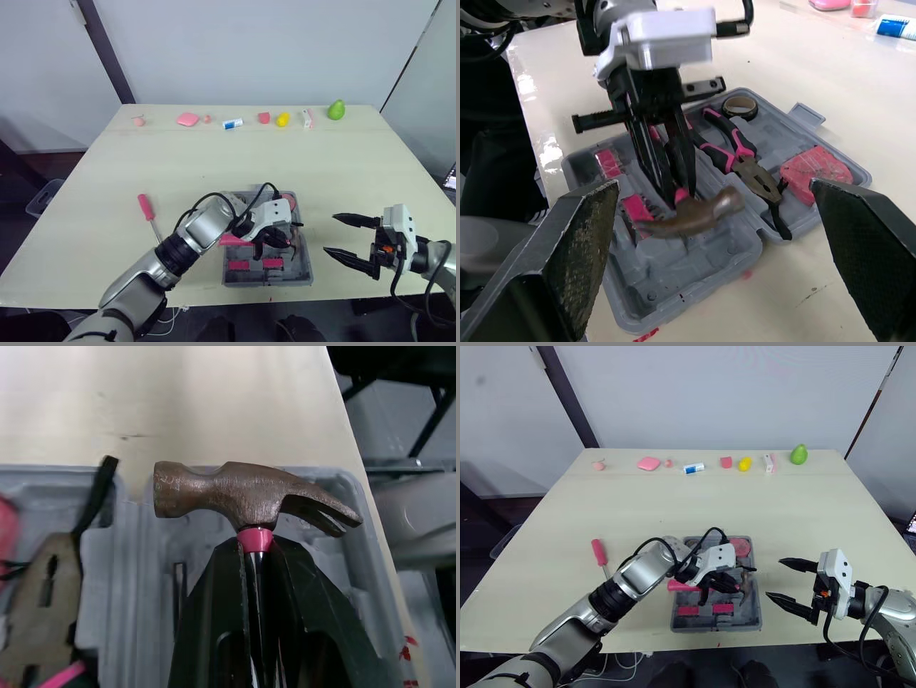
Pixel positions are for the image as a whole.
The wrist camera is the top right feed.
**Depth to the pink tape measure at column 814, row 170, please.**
Close to 25.9 cm.

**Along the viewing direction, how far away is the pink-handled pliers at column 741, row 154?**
Its depth is about 28.5 cm.

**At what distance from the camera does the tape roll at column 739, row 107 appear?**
Close to 35.5 cm.

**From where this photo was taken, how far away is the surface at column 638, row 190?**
26.9 cm from the camera.

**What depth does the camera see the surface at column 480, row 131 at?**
It's roughly 78.3 cm from the lens.

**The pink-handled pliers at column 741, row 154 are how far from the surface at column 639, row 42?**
Best guess: 17.9 cm.

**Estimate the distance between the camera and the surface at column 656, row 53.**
Close to 13.6 cm.

